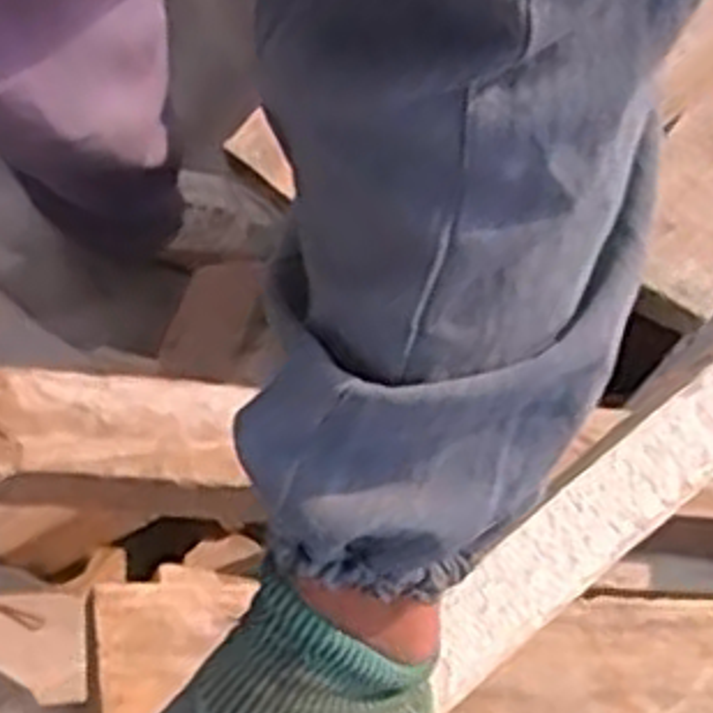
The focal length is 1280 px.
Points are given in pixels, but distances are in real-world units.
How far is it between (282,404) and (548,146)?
0.110 meters

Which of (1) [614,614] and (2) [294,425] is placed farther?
(1) [614,614]

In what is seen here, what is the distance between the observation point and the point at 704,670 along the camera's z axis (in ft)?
2.055

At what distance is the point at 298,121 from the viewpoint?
359 millimetres

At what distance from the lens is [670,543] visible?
2.532ft

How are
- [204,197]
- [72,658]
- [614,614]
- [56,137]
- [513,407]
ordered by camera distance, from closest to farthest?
[513,407], [614,614], [72,658], [56,137], [204,197]

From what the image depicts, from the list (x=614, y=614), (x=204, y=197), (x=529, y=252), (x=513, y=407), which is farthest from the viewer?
(x=204, y=197)

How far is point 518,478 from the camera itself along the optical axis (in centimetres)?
38.7

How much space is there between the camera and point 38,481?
0.760m

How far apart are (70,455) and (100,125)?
9.92 inches

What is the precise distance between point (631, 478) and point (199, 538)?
487mm

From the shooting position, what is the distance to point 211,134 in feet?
4.116

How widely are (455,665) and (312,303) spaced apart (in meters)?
0.179

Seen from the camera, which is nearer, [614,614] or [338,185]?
[338,185]

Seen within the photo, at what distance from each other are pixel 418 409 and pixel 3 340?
84.1 cm

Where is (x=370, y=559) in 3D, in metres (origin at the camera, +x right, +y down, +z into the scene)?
(0.004, 0.062, 0.390)

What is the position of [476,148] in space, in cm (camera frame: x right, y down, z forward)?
(2.8, -4.8, 31.5)

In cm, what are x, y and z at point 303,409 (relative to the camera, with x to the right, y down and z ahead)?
(-1.6, 1.6, 37.2)

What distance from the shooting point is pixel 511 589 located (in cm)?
49.9

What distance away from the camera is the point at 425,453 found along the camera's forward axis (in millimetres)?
379

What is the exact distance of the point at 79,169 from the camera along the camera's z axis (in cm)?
93.2

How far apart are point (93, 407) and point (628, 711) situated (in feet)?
1.213

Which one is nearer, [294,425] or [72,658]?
[294,425]
